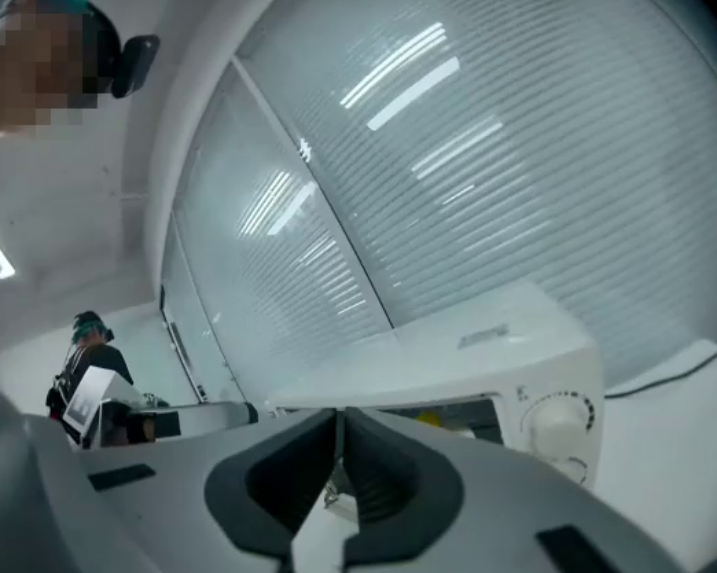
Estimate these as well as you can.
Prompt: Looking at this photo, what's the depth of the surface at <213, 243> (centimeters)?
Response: 85.0 centimeters, roughly.

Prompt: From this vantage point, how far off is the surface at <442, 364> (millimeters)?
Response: 167 millimeters or so.

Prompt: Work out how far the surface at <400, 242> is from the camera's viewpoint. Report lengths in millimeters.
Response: It's 429 millimeters away.

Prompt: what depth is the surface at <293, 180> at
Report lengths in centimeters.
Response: 53.6 centimeters from the camera.

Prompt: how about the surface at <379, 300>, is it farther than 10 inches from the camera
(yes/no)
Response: yes

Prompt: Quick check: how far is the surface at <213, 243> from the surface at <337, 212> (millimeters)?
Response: About 732 millimeters.

